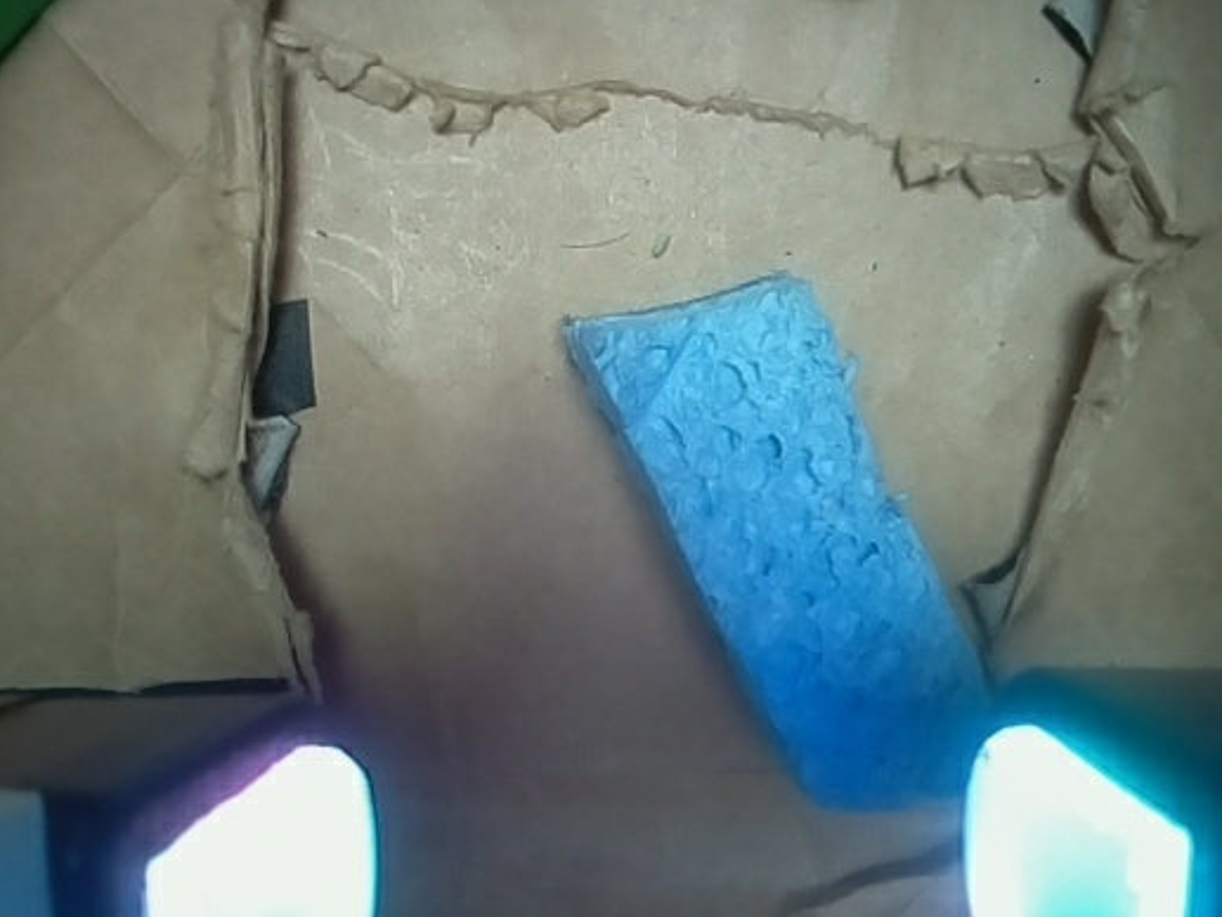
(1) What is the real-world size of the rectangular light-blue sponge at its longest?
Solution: 64mm.
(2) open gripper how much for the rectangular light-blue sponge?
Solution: 23mm.
